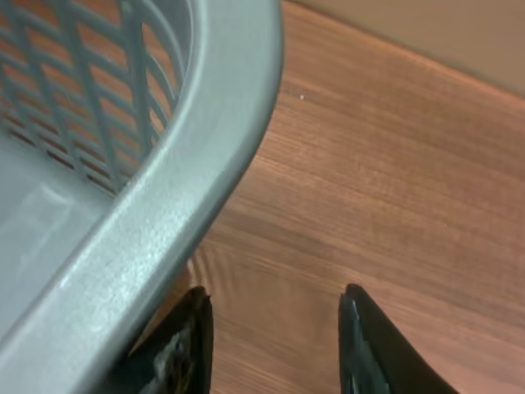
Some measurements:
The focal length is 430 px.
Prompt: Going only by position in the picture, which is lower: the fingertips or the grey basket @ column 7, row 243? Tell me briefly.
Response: The fingertips are lower in the picture.

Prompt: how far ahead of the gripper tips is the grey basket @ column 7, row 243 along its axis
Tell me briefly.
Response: Approximately 166 mm.

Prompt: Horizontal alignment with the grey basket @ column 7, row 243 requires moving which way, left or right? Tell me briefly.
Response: Going by the photo, left.

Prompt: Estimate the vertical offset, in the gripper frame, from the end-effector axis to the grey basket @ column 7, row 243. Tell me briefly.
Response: Move 111 mm down.

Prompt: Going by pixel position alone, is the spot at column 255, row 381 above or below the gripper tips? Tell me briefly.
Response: In the photo, the spot at column 255, row 381 is below the gripper tips.

